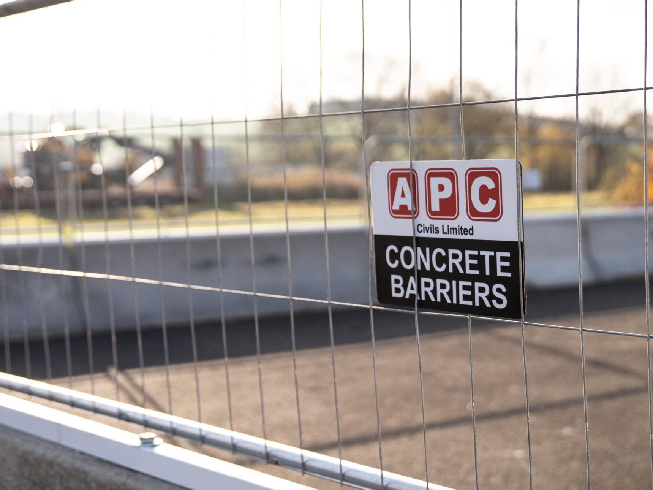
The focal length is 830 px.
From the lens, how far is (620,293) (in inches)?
470

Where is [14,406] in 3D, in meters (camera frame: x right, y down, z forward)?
(-1.30, 0.68, 3.51)

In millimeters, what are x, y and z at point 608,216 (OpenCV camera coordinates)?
(4669, -472, 13601)

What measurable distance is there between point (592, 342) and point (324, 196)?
6.54 m

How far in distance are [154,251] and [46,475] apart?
696 centimetres

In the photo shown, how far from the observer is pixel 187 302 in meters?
9.62

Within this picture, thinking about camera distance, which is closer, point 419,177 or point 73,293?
point 419,177

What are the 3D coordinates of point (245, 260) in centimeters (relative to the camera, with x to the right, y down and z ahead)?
(-100, 19, 1030)

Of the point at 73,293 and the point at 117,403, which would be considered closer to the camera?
the point at 117,403

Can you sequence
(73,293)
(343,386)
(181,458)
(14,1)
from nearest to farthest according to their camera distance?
(181,458), (14,1), (343,386), (73,293)

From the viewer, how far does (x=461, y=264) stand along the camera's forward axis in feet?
6.82

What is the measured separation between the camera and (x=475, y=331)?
30.1ft

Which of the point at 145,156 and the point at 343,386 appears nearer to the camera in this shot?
the point at 343,386

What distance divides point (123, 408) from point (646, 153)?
221 cm

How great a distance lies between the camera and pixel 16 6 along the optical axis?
344 cm

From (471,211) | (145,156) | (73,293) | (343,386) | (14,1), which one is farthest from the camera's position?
(145,156)

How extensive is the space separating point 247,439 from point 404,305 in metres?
0.80

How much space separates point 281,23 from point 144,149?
14.0 m

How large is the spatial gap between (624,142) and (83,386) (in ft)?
40.7

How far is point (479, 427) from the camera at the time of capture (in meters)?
5.56

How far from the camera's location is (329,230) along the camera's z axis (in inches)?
456

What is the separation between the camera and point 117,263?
9378 mm

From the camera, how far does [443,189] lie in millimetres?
2089
